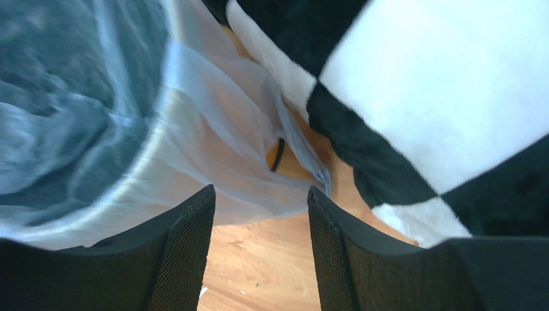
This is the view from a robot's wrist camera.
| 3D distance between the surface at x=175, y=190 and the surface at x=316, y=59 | 17.1 cm. |
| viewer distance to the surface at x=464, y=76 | 19.4 cm. |
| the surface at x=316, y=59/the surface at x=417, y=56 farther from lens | The surface at x=316, y=59. |
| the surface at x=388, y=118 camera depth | 23.3 cm. |
